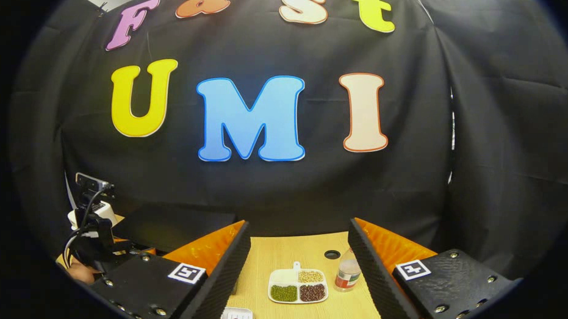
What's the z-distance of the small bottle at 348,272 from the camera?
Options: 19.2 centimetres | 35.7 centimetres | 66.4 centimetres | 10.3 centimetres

35.7 centimetres

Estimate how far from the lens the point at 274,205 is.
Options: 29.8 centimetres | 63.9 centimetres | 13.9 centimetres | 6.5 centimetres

63.9 centimetres

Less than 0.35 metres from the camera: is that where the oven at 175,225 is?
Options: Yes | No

No

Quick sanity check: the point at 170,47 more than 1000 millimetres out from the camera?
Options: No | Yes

No

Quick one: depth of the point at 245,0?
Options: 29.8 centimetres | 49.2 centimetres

49.2 centimetres

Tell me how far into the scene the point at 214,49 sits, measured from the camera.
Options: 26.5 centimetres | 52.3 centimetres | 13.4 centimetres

52.3 centimetres

